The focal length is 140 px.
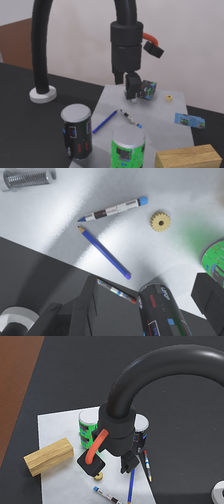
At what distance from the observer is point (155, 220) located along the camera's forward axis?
7.69 inches

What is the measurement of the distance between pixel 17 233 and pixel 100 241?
0.13 meters

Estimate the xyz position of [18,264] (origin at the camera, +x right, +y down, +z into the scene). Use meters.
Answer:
(-0.166, 0.023, 0.251)

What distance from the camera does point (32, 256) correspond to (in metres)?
0.24

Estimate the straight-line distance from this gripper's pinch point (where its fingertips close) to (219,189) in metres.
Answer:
0.18

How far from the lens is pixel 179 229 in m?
0.21

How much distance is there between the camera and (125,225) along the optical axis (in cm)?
21.3

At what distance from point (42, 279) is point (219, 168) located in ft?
1.05

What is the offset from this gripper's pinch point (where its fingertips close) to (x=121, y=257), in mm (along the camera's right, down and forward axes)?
(-9, -16, 131)

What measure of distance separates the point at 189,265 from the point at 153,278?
6.6cm

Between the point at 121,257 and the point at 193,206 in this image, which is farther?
the point at 121,257

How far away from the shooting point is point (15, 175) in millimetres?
168

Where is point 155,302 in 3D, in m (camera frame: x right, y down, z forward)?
(0.069, 0.081, 0.224)

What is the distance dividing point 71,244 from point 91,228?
4.5 centimetres

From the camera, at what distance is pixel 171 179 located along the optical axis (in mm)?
182

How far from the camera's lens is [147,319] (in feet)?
0.69

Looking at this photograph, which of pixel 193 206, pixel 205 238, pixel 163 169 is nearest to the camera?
pixel 163 169

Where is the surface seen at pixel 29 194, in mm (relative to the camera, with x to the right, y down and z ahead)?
(-114, -79, 194)

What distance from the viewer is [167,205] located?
198mm

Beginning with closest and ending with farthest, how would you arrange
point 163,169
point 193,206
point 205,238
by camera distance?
1. point 163,169
2. point 193,206
3. point 205,238

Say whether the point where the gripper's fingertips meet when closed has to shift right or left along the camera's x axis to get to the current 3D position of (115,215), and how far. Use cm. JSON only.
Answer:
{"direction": "left", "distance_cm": 2.0}

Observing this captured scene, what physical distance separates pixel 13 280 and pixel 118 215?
0.765 ft

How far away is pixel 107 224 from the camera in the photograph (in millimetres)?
213

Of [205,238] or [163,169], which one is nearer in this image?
[163,169]

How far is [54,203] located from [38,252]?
90mm

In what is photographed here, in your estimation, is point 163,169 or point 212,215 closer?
point 163,169
